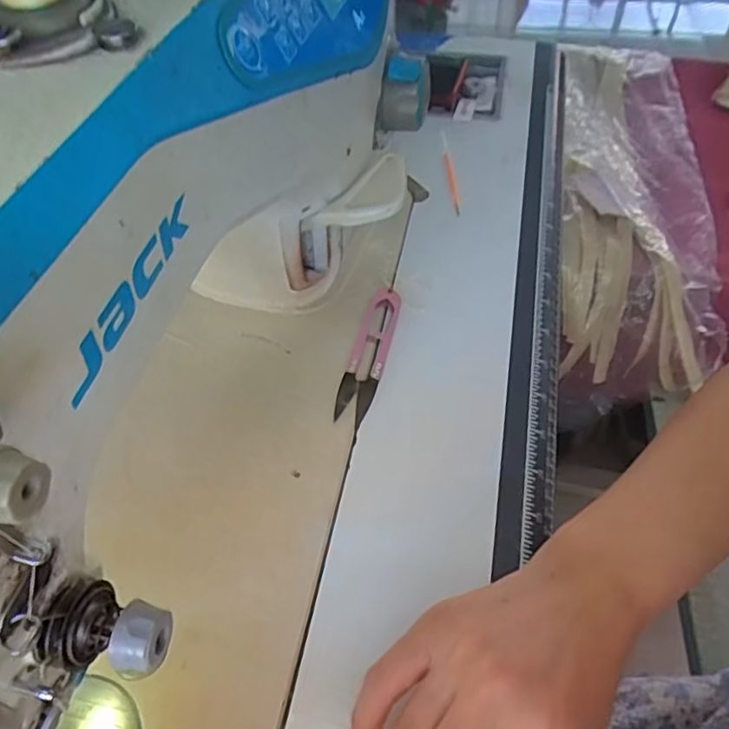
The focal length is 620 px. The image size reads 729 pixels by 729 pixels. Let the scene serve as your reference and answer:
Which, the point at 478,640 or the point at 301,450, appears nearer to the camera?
the point at 478,640

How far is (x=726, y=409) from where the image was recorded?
31.1 centimetres

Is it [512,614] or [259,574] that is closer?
[512,614]

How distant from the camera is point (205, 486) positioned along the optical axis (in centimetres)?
33.8

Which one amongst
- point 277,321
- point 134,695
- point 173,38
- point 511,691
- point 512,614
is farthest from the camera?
point 277,321

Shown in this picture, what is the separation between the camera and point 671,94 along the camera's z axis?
749mm

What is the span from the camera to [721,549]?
27.4cm

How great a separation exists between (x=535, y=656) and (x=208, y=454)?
0.666 feet

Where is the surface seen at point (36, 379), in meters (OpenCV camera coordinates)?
(-0.080, 0.004, 0.150)

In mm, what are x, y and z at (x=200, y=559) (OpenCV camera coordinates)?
(-83, 98, 312)

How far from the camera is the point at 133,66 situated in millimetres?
176

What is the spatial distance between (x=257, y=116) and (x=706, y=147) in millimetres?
704

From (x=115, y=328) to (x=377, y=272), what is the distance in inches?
10.31

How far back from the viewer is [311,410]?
361 millimetres

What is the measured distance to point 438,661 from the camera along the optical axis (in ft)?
0.766

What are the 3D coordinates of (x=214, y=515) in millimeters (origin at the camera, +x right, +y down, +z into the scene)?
(-79, 80, 326)

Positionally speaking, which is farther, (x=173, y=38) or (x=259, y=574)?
(x=259, y=574)

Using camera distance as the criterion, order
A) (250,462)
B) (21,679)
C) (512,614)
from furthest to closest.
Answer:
(250,462) → (512,614) → (21,679)

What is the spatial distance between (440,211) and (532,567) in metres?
0.285

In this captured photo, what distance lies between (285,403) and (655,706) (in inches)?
11.93

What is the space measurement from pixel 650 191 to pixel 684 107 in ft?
0.412

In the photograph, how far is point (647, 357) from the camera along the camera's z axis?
653 mm

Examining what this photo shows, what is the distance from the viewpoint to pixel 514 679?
21.6cm
